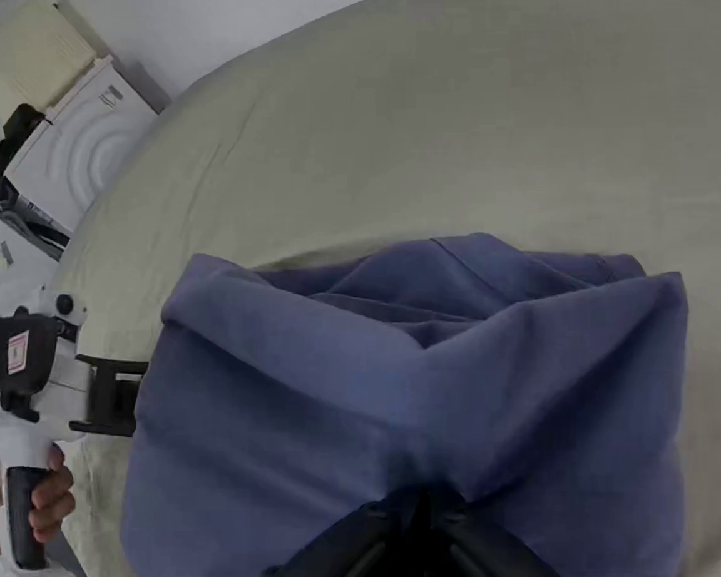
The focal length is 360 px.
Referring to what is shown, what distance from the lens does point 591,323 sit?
0.326 feet

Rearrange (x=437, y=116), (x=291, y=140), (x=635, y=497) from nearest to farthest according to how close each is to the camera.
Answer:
(x=635, y=497) → (x=437, y=116) → (x=291, y=140)

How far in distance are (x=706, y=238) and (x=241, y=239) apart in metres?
0.27

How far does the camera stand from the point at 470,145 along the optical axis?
189 millimetres

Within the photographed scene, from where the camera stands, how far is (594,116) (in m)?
0.16

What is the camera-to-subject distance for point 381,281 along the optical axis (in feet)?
0.53

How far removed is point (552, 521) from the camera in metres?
0.08

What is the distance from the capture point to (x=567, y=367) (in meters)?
0.10

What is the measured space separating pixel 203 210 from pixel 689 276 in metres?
0.36

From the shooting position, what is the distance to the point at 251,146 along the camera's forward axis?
1.118 ft

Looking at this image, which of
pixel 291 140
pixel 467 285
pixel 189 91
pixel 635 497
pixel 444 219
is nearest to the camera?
pixel 635 497

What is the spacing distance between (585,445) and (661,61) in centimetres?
27.3

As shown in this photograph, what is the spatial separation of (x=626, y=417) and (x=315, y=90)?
39.4 cm

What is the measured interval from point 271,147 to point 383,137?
12.9 centimetres

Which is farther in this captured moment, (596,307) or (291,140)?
(291,140)

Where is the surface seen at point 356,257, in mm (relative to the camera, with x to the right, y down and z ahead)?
(-2, -16, 181)

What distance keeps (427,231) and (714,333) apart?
13.5 centimetres

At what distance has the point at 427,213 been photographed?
17.6 cm

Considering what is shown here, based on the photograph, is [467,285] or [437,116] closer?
[467,285]

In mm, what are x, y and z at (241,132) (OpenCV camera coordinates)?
(-144, -184, 387)

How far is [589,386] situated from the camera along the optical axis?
0.10 meters

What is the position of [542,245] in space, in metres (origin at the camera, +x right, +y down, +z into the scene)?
(0.076, -0.020, 0.136)

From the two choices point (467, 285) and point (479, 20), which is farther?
point (479, 20)
